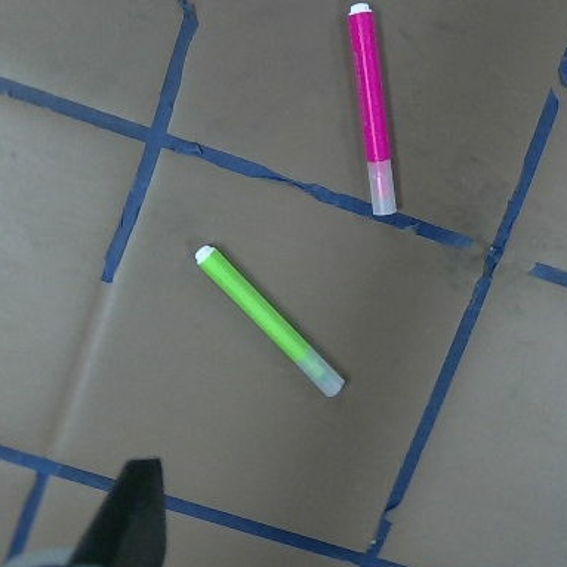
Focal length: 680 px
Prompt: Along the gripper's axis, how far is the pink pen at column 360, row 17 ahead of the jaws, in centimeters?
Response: 28.1 cm.

